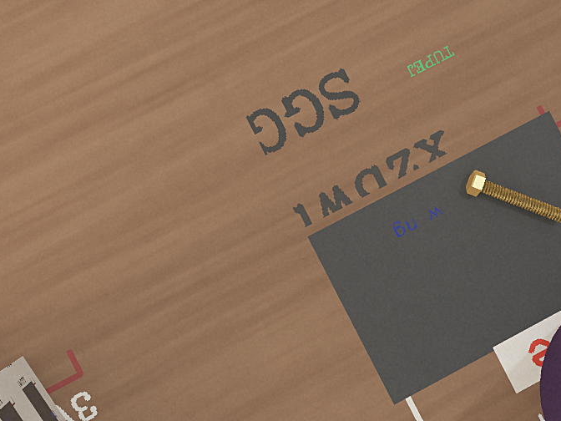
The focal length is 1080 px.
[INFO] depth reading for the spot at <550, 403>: 0.459 m
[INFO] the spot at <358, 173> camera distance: 0.467 m
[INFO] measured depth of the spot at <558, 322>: 0.473 m
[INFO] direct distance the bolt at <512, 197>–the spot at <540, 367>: 0.075 m
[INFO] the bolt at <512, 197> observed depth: 0.467 m
